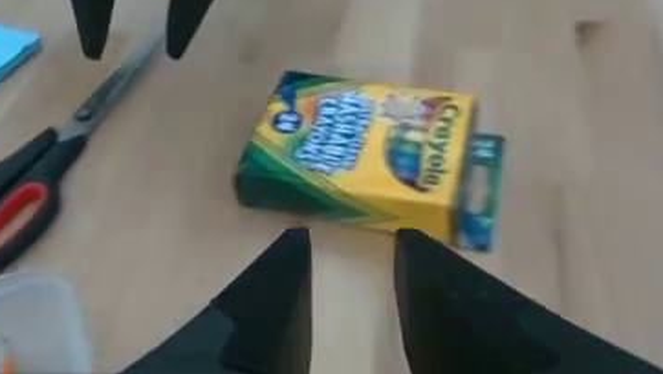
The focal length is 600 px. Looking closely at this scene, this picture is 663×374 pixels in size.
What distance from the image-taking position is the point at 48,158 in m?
0.30

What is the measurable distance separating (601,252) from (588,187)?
3.6 centimetres

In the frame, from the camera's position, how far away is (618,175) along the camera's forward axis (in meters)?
0.28

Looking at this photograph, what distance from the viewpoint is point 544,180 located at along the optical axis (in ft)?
0.93

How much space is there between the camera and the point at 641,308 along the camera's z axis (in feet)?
0.79

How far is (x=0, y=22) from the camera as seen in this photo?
402 millimetres

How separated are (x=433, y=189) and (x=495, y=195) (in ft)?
0.15

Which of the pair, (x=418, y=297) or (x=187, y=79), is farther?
(x=187, y=79)

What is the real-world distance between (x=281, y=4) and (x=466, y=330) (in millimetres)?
354

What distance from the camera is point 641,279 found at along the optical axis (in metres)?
0.25

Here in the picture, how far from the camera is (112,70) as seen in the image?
1.181 feet

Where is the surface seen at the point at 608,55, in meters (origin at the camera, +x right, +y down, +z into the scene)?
(0.157, -0.075, 0.340)

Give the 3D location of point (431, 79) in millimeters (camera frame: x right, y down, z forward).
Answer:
(56, -61, 335)

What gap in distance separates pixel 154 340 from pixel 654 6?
0.34m

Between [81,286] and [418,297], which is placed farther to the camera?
[81,286]

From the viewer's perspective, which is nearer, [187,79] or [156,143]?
[156,143]

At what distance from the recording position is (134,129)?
324mm

